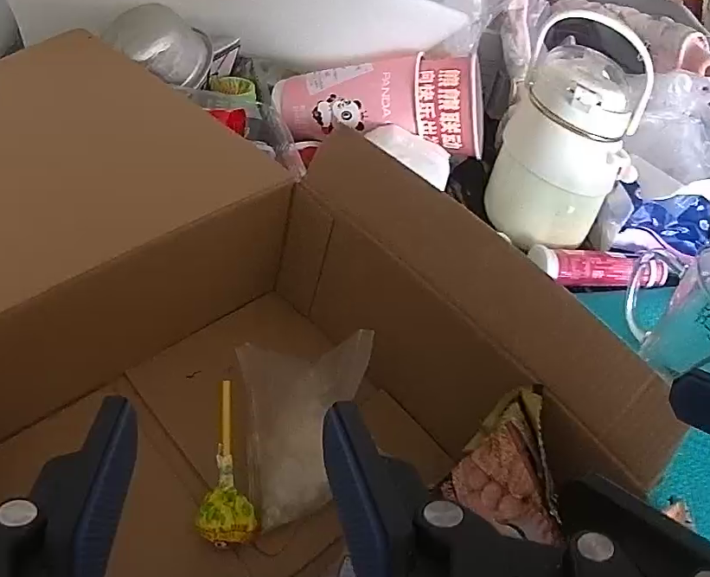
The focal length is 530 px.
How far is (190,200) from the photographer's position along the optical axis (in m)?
0.238

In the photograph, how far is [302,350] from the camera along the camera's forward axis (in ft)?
0.983

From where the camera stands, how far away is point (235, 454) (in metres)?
0.246

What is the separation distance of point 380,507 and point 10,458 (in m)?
0.218

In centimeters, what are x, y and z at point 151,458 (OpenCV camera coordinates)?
(-9.5, 8.4, 23.5)

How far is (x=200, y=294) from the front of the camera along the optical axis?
266 millimetres

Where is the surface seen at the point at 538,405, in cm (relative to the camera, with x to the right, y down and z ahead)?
(7.6, 4.6, 20.4)

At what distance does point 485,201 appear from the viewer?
0.435 meters

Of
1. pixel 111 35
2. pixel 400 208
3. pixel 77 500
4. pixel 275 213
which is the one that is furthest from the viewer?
pixel 111 35

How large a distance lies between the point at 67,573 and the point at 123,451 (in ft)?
0.123

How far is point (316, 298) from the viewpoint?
30.1cm

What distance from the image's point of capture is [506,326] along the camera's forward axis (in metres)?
0.222

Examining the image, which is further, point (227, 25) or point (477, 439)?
point (227, 25)

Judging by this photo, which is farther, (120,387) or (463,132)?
(463,132)

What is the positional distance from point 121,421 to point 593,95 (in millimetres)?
345

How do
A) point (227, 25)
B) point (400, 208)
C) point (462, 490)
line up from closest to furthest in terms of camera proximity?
point (462, 490) < point (400, 208) < point (227, 25)

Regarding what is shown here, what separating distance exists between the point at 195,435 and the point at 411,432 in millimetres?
115

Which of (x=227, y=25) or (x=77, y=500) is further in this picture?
(x=227, y=25)

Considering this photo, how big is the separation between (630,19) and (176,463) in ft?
2.042

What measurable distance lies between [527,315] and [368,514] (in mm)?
153

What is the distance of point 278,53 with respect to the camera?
440mm

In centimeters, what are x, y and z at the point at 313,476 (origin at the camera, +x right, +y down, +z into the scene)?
(-1.6, 8.5, 23.1)

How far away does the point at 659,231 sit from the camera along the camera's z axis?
0.422 m
